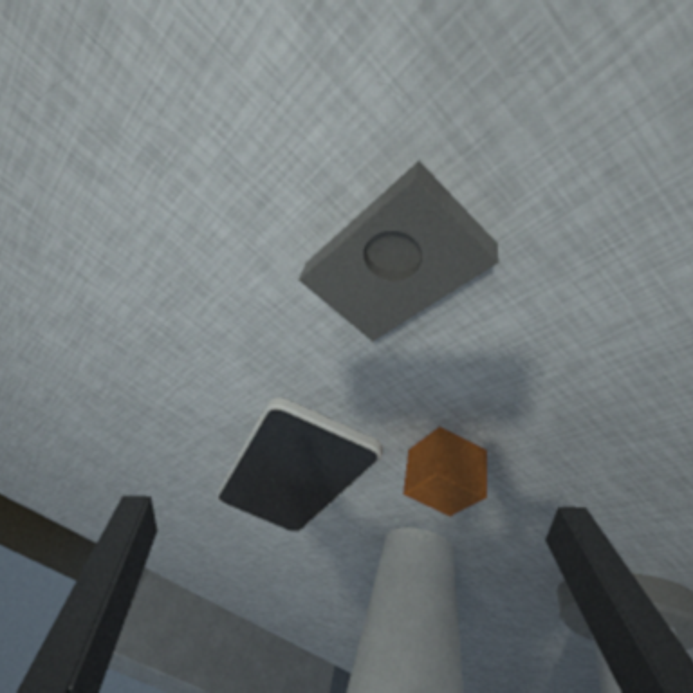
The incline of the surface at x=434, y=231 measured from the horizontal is 0 degrees.
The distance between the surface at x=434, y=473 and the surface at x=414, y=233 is 0.13 meters.
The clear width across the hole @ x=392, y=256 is 0.02 meters.
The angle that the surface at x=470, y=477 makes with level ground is 89 degrees.
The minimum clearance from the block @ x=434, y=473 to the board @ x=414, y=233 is 0.08 meters.
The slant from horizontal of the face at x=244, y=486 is 0 degrees.
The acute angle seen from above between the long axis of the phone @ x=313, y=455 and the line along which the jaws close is 70 degrees.
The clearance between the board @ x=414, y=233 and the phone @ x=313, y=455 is 0.08 meters.
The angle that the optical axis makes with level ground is 44 degrees.
